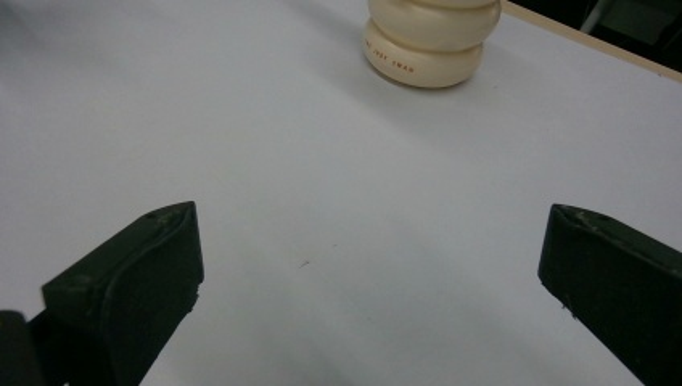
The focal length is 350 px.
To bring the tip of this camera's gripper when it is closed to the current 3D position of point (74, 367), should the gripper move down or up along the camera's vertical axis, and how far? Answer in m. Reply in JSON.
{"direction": "down", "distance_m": 0.021}

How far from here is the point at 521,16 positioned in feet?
1.450

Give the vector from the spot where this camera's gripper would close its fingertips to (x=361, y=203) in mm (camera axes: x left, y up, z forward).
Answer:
(-3, 0, 96)

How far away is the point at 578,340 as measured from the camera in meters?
0.168

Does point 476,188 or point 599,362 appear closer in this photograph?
point 599,362

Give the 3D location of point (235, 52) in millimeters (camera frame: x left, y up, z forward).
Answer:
(90, 121, 300)

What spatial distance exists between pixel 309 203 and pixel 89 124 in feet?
0.520

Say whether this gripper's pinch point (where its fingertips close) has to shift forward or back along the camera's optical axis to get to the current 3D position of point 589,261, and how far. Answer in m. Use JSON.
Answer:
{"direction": "back", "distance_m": 0.037}

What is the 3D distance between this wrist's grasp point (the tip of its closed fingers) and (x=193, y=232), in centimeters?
5.3

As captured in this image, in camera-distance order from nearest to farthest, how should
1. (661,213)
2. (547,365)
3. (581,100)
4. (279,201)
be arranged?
(547,365) < (279,201) < (661,213) < (581,100)

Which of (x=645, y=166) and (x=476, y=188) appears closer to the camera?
(x=476, y=188)

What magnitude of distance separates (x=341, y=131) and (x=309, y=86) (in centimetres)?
5.7

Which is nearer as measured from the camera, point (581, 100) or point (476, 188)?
point (476, 188)

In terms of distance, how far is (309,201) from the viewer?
20.6 cm

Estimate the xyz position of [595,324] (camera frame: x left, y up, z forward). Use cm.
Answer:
(-5.5, -2.9, 7.5)

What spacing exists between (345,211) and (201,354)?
0.333ft

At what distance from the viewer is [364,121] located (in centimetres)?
25.6

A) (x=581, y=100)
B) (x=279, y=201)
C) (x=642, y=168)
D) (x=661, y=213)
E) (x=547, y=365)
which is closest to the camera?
(x=547, y=365)

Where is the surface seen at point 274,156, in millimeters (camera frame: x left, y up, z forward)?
(43, 23, 227)

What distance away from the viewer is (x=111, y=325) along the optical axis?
0.056m

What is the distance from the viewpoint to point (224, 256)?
0.588 feet

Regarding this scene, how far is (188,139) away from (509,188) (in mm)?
211

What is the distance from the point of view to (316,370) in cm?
15.0

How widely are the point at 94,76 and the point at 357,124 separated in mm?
203

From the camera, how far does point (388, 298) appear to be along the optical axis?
0.173 metres

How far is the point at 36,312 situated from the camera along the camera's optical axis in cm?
15.2

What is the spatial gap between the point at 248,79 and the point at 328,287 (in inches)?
7.23
